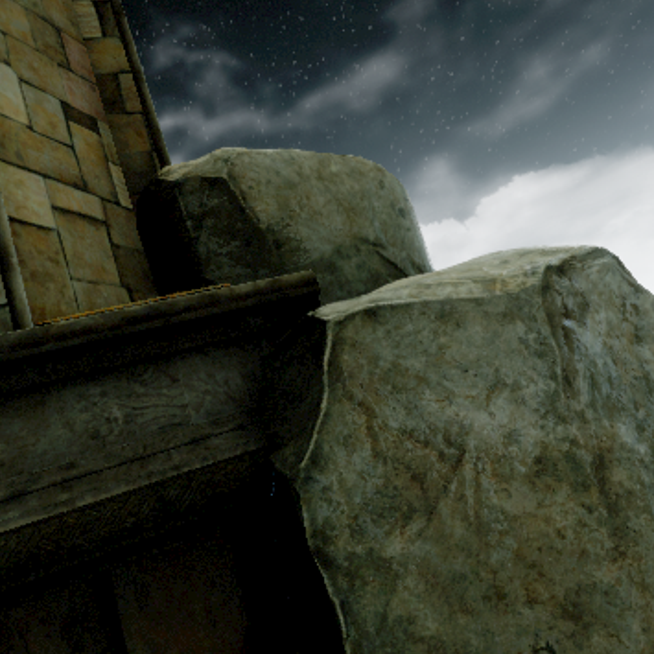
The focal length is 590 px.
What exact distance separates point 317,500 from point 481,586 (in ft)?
2.85

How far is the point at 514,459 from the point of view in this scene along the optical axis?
9.83 ft

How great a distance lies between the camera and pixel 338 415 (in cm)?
294

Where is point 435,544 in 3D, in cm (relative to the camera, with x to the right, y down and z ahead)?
(51, 103, 284)

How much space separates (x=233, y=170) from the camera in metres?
4.35

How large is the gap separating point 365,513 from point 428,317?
1.05 meters

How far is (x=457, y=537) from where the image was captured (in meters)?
2.86

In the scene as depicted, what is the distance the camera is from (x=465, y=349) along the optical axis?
10.2 feet

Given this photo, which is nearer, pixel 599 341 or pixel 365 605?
pixel 365 605

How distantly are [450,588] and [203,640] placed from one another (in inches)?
49.2

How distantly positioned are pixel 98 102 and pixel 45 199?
155 cm

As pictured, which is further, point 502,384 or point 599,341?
point 599,341

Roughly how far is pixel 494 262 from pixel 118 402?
2578 mm

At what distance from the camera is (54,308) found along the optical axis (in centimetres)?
372

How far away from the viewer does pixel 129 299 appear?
4454 mm

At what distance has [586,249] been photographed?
12.3 feet

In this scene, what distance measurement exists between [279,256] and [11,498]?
2362 mm

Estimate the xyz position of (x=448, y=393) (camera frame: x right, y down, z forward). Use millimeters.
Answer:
(618, 335, 3038)

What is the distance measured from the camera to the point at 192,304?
3334 mm

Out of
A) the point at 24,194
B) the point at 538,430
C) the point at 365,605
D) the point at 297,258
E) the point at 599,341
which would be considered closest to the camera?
the point at 365,605

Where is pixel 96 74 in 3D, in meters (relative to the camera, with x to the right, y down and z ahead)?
(-2.08, -2.28, 5.23)

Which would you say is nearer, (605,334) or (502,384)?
(502,384)

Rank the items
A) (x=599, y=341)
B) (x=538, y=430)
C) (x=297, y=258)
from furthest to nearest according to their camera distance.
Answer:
(x=297, y=258) > (x=599, y=341) > (x=538, y=430)
